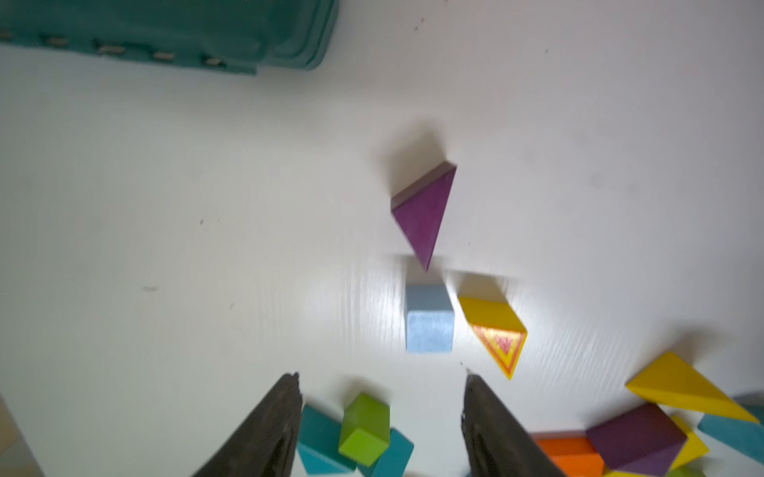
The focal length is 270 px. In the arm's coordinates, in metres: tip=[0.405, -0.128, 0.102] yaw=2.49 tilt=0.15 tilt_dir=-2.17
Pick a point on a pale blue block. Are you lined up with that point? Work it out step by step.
Pale blue block: at (428, 302)
Spot straight below the gripper: (382, 269)
Gap right in the image ≈ 0.030 m
Gap up in the image ≈ -0.013 m
Image right, in the arm's axes = (cos(yaw), sin(yaw)) = (cos(2.49), sin(2.49)) = (-0.795, 0.606)
Image up, in the arm's axes = (-sin(yaw), cos(yaw)) = (-0.606, -0.795)
Move = gap right * image right + gap up * image up = 0.030 * (-0.795, 0.606) + (-0.013) * (-0.606, -0.795) = (-0.016, 0.029) m
Target = tip + move = (0.405, -0.128) + (-0.016, 0.029) = (0.389, -0.099) m
Length of the move = sqrt((-0.016)^2 + 0.029^2) = 0.033 m
Lined up (within 0.02 m)? 0.033 >= 0.02, so no
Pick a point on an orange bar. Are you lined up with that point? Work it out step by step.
Orange bar: at (571, 452)
Spot straight below the gripper: (382, 269)
Gap right in the image ≈ 0.158 m
Gap up in the image ≈ -0.153 m
Image right, in the arm's axes = (cos(yaw), sin(yaw)) = (cos(2.49), sin(2.49)) = (-0.795, 0.606)
Image up, in the arm's axes = (-sin(yaw), cos(yaw)) = (-0.606, -0.795)
Move = gap right * image right + gap up * image up = 0.158 * (-0.795, 0.606) + (-0.153) * (-0.606, -0.795) = (-0.033, 0.217) m
Target = tip + move = (0.405, -0.128) + (-0.033, 0.217) = (0.372, 0.089) m
Length of the move = sqrt((-0.033)^2 + 0.217^2) = 0.219 m
Lined up (within 0.02 m)? 0.219 >= 0.02, so no
